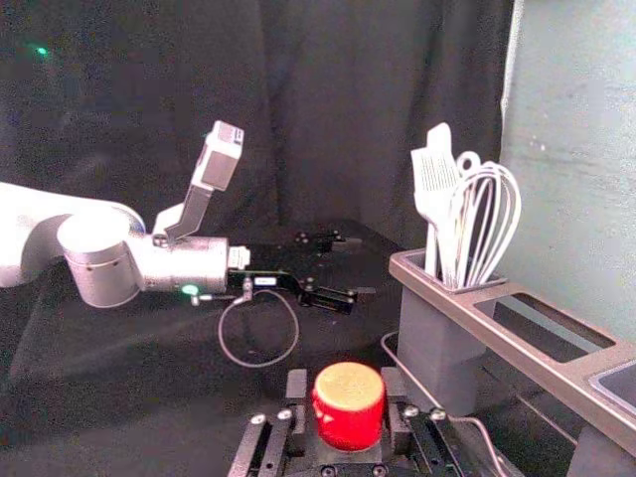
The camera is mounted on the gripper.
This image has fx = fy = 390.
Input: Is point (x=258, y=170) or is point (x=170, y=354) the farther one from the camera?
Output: point (x=258, y=170)
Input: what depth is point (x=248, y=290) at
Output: 38.1 cm
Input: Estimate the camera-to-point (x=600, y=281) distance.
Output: 71.7 cm
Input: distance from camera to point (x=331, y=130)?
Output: 81.9 cm
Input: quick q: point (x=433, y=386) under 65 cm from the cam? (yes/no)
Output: yes
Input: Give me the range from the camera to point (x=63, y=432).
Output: 35.3 cm
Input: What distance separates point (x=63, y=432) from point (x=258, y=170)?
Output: 56.1 cm
